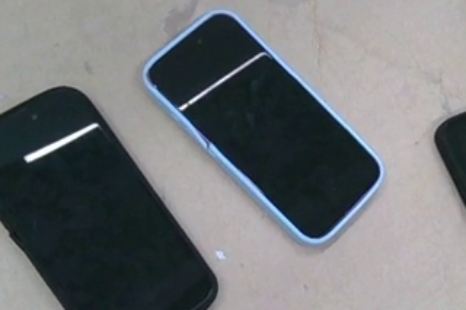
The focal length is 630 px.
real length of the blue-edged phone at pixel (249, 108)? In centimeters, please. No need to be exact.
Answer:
15 centimeters
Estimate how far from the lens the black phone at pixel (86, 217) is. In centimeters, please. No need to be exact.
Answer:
34 centimeters
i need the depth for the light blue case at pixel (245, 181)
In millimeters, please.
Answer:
369 millimeters
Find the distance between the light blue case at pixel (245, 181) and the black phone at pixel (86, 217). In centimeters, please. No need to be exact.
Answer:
9 centimeters
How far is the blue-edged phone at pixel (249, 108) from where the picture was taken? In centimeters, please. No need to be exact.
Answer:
38 centimeters
